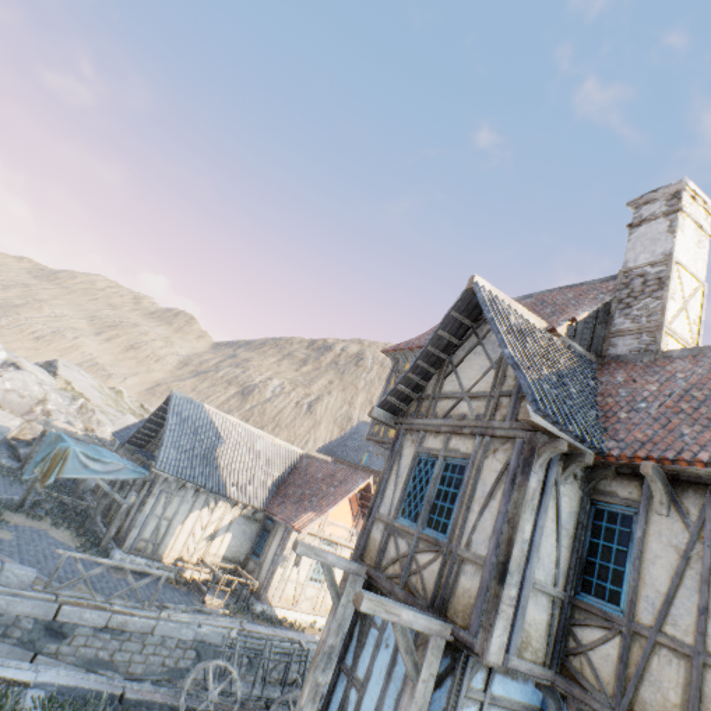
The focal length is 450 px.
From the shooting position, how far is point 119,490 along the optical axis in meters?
20.4

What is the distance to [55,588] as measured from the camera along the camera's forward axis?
12406 millimetres

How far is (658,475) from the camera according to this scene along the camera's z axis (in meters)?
5.89

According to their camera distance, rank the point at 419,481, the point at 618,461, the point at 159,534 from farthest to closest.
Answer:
the point at 159,534
the point at 419,481
the point at 618,461

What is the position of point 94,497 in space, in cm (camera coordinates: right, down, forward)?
(-1322, 713, 2355)

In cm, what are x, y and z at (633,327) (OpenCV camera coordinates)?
(623, -65, 990)

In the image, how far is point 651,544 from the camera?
593 centimetres

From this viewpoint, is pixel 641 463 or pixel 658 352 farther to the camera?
pixel 658 352

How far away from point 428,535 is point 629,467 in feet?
10.9

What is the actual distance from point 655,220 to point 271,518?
18.0 m

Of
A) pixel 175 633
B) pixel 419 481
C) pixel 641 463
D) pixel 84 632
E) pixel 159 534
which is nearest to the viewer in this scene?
pixel 641 463

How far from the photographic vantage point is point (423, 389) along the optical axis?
399 inches

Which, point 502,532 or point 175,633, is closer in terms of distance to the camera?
point 502,532

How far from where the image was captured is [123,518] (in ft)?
60.9

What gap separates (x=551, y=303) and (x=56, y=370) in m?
40.9

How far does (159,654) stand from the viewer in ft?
46.1

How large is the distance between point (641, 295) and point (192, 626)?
15.7 meters

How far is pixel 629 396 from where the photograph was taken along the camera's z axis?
7.98 m

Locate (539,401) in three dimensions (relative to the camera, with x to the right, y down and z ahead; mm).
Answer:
(2567, 619, 6244)

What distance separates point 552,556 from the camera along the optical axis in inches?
257

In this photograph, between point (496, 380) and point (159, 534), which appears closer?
point (496, 380)

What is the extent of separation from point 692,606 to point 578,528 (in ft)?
5.24

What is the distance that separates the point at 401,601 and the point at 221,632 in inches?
397
